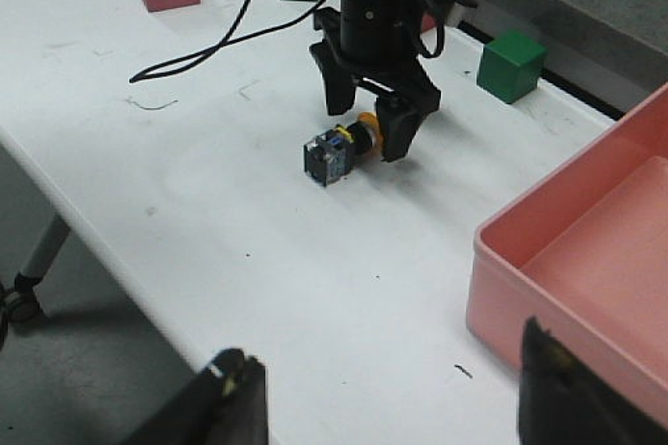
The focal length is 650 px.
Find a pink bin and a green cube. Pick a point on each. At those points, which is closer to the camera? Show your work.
Pink bin: pixel (654, 254), depth ≈ 55.7 cm
Green cube: pixel (514, 57), depth ≈ 65.8 cm
Depths: 55.7 < 65.8
Answer: pink bin
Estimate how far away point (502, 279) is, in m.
0.42
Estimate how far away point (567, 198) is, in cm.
52.3
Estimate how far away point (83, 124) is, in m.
0.61
